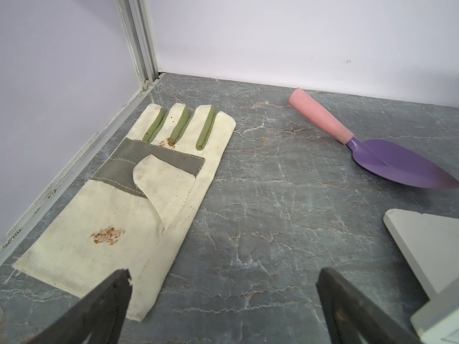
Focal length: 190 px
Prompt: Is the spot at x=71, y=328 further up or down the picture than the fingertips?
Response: In the picture, the spot at x=71, y=328 appears further down.

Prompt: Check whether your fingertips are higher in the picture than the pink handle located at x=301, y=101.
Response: Nope.

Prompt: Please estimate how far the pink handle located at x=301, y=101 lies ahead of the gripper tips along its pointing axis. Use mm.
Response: About 234 mm.

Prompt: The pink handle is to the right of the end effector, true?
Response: Yep.

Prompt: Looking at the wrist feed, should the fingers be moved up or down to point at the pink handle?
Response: Go up to aim at the pink handle.

